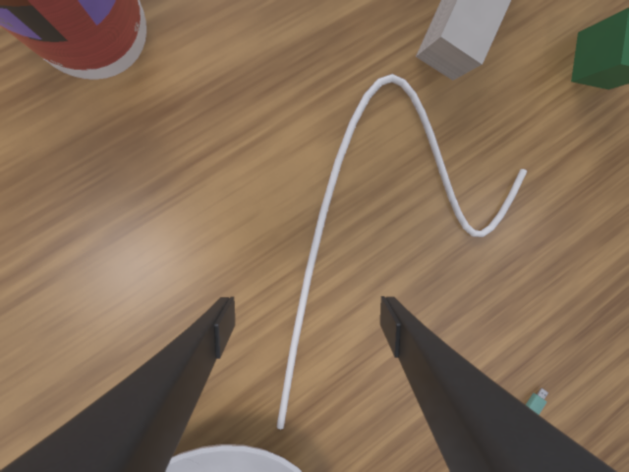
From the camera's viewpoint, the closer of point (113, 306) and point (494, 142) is point (113, 306).
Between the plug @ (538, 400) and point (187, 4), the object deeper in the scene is the plug @ (538, 400).
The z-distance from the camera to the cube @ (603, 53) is 26.0 centimeters.
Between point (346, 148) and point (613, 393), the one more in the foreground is point (346, 148).
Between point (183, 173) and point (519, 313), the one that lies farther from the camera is point (519, 313).
